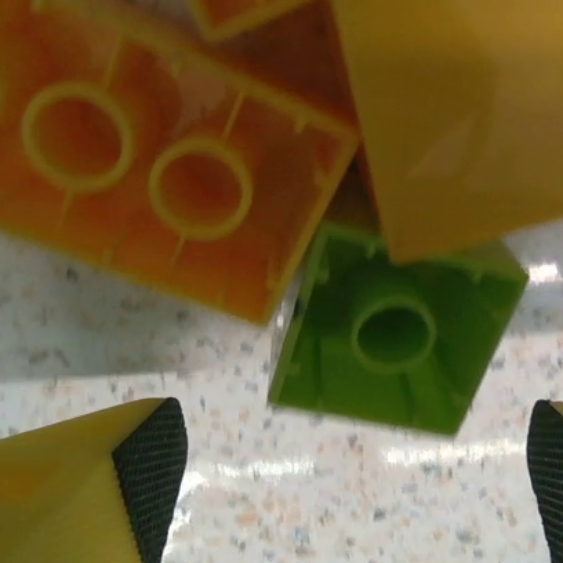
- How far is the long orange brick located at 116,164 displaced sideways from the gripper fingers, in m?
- Left: 0.031 m
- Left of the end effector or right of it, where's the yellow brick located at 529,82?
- Right
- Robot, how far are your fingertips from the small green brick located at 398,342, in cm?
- 2.0 cm
